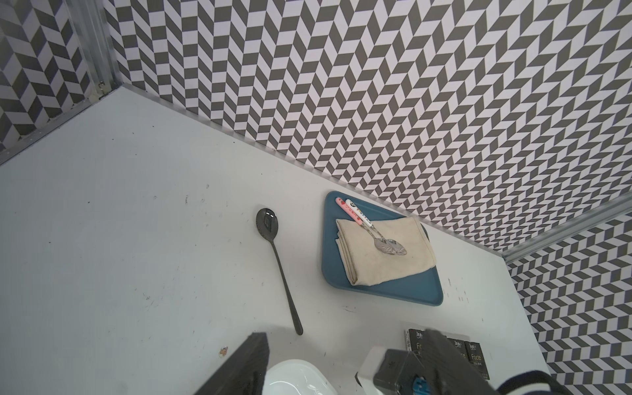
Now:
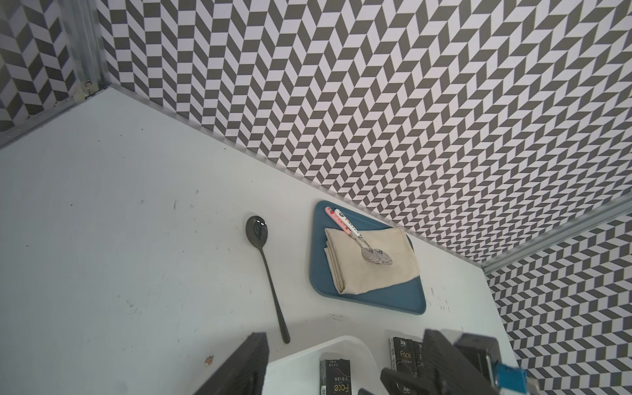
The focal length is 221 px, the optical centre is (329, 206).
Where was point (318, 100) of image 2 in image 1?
[325, 87]
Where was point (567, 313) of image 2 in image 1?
[598, 304]
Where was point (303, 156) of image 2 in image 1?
[312, 147]
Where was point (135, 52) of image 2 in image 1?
[142, 50]
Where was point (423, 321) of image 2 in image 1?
[440, 313]
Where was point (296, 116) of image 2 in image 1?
[303, 105]
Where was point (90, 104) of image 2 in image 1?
[103, 104]
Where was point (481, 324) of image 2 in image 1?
[502, 316]
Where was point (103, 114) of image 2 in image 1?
[116, 113]
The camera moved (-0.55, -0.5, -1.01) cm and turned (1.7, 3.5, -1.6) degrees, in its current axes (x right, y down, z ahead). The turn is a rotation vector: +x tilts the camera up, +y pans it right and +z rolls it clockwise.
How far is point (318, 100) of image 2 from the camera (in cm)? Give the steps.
Same point in image 1: (325, 87)
Lens distortion: small
Without the rotation = (325, 87) rotated by (-1.7, -3.5, 1.6) degrees = (315, 95)
Disparity in y = 95 - 100 = -5 px, too small to triangulate
Estimated depth ≈ 44.6 cm
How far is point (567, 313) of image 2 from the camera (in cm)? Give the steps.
Same point in image 1: (598, 304)
Lens distortion: small, but non-square pixels can throw off triangulation
Estimated depth ≈ 63.2 cm
